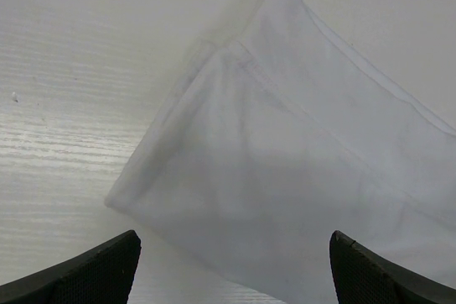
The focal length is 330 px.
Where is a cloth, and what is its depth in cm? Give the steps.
Position in the image: (283, 143)
Endpoints: (265, 292), (394, 84)
Span in the image = √((394 − 265)² + (292 − 84)²) = 245 px
True span ≈ 20.7 cm
Distance = focal length × true span / span in the image = 330 × 20.7 / 245 = 27.9 cm
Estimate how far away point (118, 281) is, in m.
0.12
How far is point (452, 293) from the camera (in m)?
0.08
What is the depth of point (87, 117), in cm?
21.6
